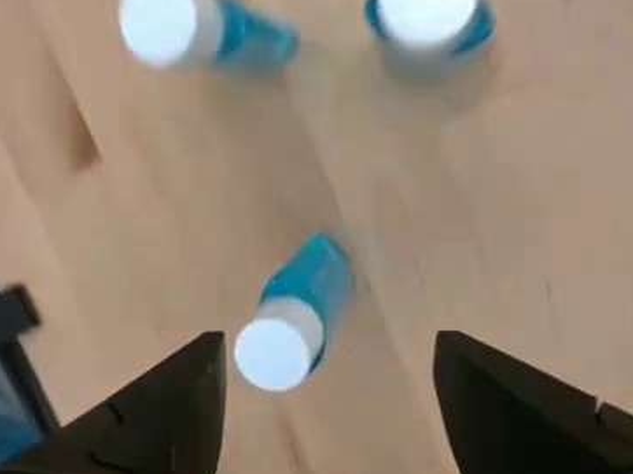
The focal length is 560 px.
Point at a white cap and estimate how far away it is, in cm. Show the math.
Location: (170, 16)
Edge pixels: (121, 0), (217, 48)
Size in pixels = sqrt((217 - 121)^2 + (48 - 0)^2) = 107 px
Real size ≈ 2.7 cm
Depth = focal length * real size / size in pixels = 560 * 2.7 / 107 = 14.1 cm
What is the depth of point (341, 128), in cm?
23.0
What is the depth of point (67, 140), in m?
0.266
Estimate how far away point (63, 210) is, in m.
0.278
